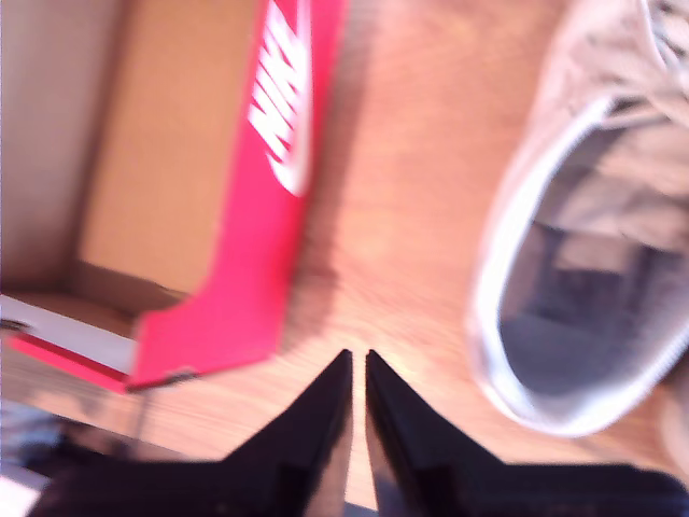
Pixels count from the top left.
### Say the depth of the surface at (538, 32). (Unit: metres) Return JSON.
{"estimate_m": 0.276}

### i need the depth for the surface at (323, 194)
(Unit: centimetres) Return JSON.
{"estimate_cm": 32.0}

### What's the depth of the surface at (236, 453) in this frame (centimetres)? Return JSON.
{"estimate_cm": 8.0}

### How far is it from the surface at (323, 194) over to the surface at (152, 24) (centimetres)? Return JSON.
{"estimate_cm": 22.0}

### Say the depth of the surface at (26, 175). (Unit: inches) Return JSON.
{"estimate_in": 14.1}

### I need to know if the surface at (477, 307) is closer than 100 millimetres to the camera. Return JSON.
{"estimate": false}

